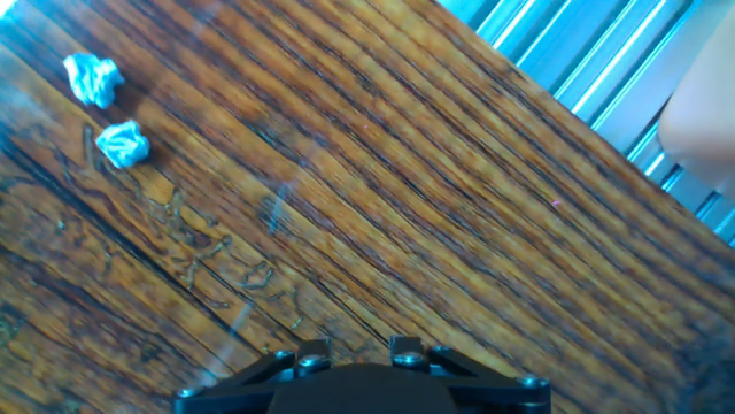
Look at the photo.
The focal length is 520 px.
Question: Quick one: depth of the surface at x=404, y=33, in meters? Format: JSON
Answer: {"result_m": 0.388}

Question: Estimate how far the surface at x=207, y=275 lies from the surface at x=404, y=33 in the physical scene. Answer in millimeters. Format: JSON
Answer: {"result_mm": 238}

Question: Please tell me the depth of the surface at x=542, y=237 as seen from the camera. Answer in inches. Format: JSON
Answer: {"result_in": 16.4}

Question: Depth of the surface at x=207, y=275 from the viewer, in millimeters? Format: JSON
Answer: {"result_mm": 403}

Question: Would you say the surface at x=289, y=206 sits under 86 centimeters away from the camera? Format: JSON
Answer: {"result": true}

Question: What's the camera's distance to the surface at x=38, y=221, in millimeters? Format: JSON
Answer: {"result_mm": 388}

